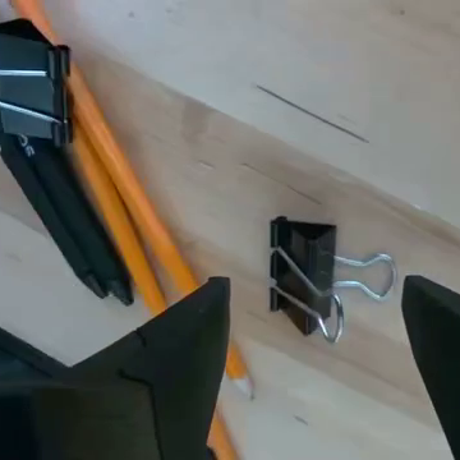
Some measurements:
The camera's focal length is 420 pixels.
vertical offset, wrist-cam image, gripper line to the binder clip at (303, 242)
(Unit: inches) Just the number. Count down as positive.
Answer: -0.3
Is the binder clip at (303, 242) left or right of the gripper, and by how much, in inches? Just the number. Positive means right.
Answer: -0.2
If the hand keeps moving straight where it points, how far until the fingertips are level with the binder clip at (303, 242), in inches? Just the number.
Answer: 0.9
